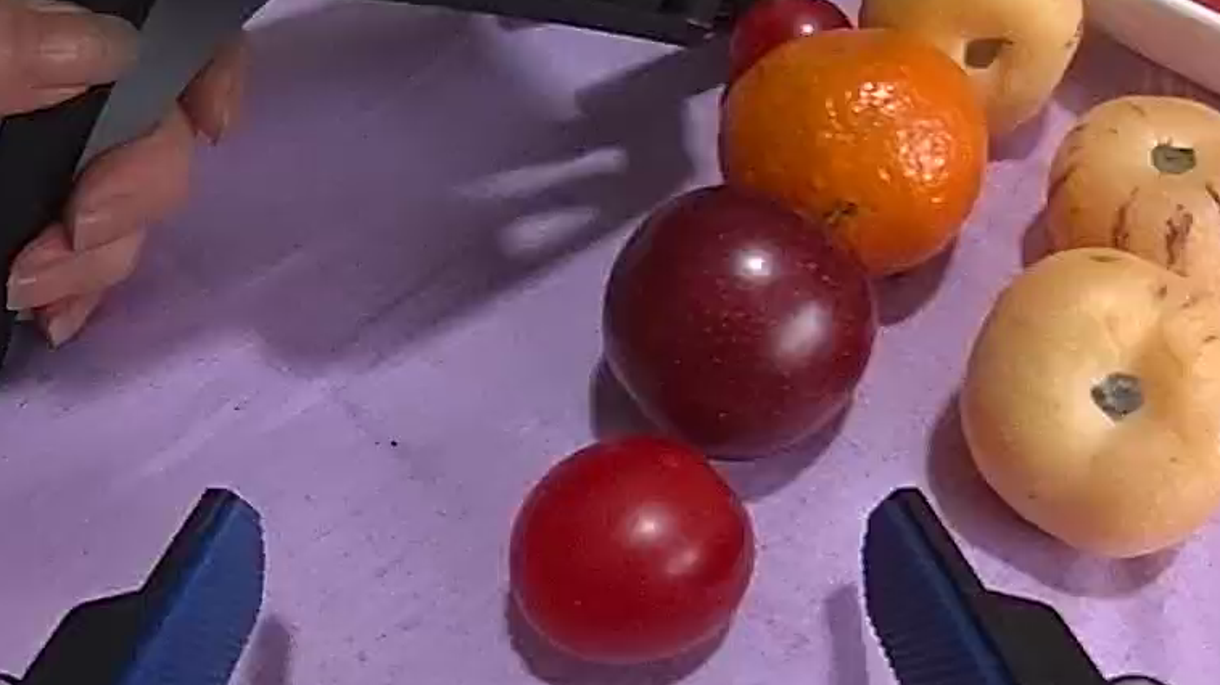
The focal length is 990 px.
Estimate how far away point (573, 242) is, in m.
0.192
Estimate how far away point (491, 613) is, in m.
0.141
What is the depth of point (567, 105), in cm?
22.2
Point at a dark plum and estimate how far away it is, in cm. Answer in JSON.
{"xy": [741, 317], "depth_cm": 13.3}
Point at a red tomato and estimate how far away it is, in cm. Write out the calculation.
Position in the image: (633, 550)
Endpoints: (509, 552), (755, 552)
Span in the image = 755 - 509 = 246 px
Physical span ≈ 3.2 cm
Distance from the camera = focal length × physical span / span in the image = 990 × 3.2 / 246 = 12.9 cm
